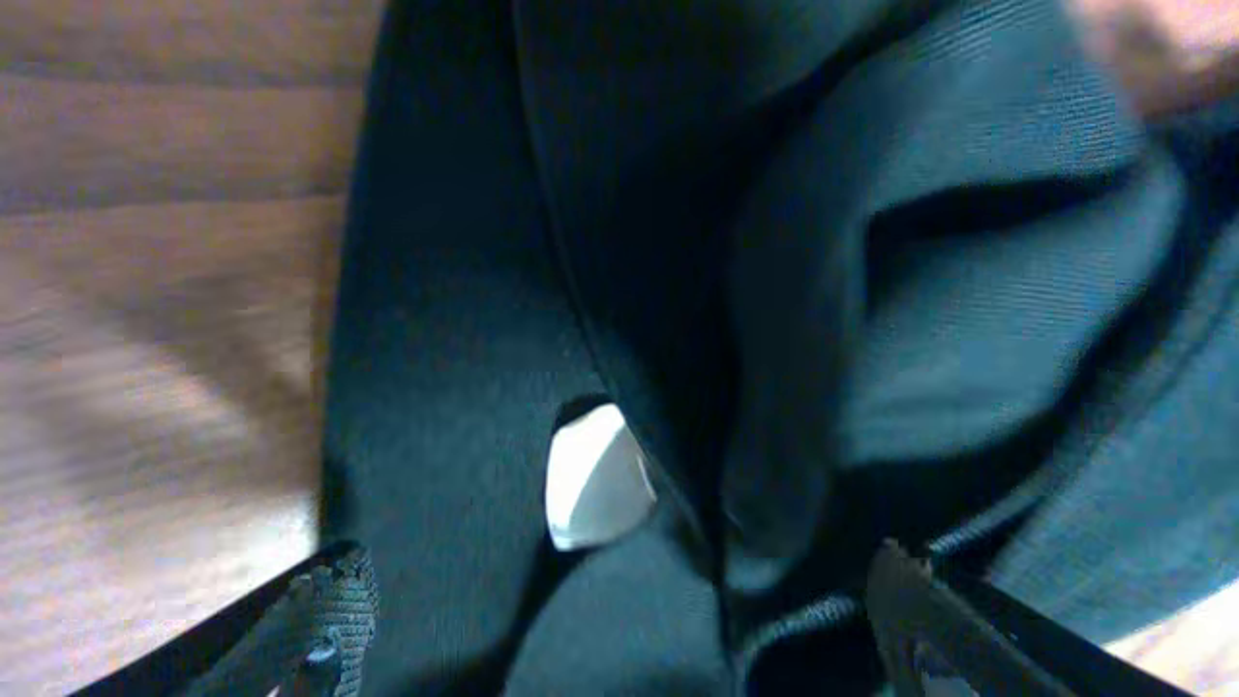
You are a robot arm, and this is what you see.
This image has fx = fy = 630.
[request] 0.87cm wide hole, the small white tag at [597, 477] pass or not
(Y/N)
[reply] N
